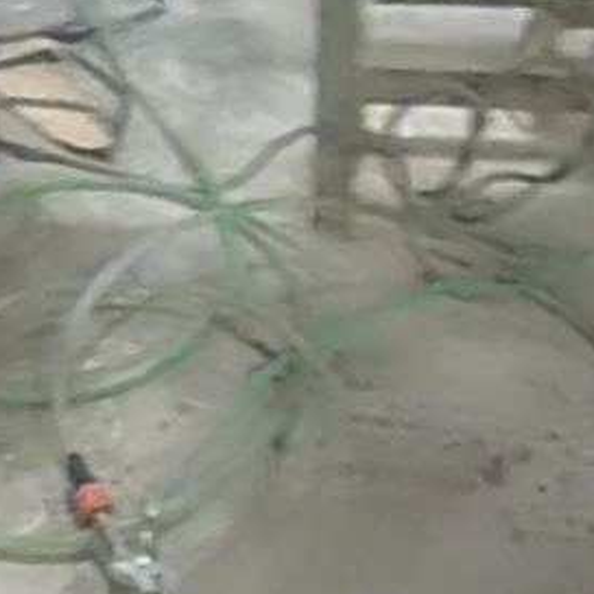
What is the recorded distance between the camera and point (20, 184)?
143.4 centimetres

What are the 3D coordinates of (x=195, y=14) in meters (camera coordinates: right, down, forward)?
(-0.141, -0.385, 1.786)

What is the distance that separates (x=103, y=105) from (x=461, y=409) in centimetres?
66.3

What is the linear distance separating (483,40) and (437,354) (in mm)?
467

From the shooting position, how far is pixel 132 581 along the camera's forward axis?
0.971 m

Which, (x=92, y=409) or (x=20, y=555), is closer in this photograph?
(x=20, y=555)

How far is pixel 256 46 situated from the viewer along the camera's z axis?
1.658 m

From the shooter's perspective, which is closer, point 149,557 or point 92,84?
point 149,557

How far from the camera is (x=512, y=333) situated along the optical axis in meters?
1.276

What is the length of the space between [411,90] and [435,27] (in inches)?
12.52

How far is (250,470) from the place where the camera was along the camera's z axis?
107.2 centimetres

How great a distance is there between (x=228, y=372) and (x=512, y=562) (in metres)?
0.339

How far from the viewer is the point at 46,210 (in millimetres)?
1423

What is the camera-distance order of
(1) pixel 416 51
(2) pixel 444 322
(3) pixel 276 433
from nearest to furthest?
(3) pixel 276 433 → (2) pixel 444 322 → (1) pixel 416 51

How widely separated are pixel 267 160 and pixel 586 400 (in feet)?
1.411

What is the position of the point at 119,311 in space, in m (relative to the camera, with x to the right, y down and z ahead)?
(-0.178, 0.013, 1.269)

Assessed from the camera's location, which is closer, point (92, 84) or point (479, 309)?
point (479, 309)

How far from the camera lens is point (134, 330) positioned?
1.282 m

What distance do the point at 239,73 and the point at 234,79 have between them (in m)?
0.012

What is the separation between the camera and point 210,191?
4.867ft

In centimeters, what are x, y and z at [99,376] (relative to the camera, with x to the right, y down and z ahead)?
(-19.4, 7.8, 124.1)

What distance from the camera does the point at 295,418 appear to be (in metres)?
1.157

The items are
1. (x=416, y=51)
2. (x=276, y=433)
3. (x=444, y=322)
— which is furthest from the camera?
(x=416, y=51)
